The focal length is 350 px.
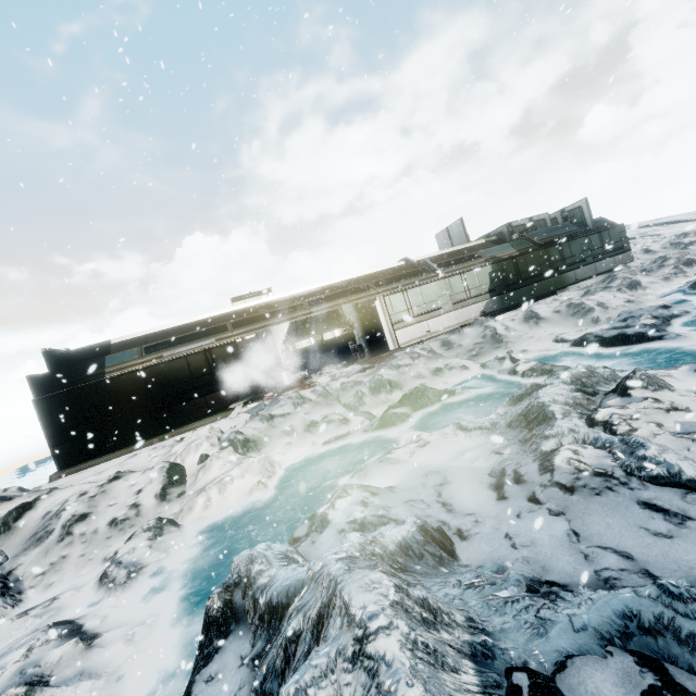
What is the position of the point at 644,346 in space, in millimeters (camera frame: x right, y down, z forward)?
(7664, -42, 9000)

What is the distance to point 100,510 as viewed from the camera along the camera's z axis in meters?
7.76

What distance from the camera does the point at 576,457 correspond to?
442 cm

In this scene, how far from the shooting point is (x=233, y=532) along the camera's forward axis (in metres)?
6.59

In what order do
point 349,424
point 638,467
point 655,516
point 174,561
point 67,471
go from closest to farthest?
point 655,516
point 638,467
point 174,561
point 349,424
point 67,471

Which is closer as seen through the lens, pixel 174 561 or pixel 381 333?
pixel 174 561

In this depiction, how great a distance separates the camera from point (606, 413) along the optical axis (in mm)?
5125

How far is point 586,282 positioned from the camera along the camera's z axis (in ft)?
71.5

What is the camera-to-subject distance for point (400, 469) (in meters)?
6.45

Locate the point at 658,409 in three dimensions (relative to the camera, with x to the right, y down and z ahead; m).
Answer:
(4.48, 0.89, 5.02)

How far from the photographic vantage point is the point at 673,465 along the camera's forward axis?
12.2 ft

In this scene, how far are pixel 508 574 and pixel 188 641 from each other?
3884mm

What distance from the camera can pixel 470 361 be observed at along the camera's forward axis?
1314 centimetres

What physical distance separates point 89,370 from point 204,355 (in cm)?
432

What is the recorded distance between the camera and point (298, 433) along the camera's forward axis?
9953 mm

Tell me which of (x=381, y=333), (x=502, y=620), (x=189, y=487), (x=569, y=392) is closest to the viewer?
(x=502, y=620)

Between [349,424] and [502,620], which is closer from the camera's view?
[502,620]

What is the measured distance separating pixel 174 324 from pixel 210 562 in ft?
43.9

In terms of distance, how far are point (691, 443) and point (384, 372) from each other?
886 centimetres

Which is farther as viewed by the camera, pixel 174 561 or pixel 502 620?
pixel 174 561

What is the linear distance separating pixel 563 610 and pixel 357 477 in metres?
4.53

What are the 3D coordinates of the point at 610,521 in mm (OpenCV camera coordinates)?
(2641, 1745, 3500)

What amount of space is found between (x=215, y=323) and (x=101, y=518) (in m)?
10.3
